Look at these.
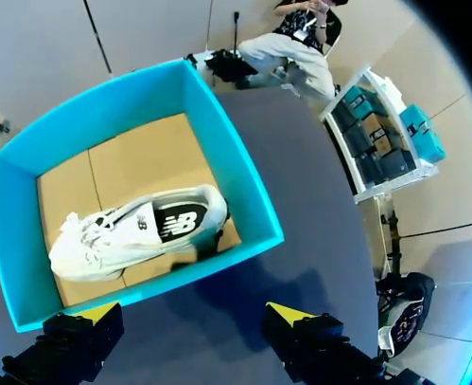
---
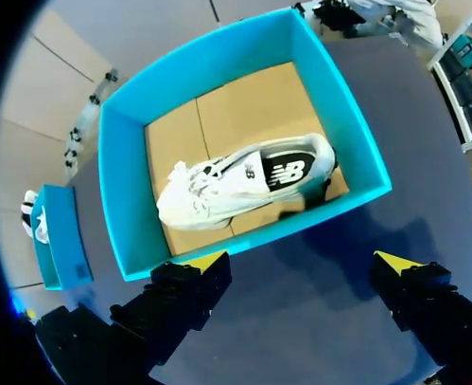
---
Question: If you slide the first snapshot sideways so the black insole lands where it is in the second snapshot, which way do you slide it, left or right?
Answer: Right

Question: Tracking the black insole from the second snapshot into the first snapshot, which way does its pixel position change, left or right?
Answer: Left

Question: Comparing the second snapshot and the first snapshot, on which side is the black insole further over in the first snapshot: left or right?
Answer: Left

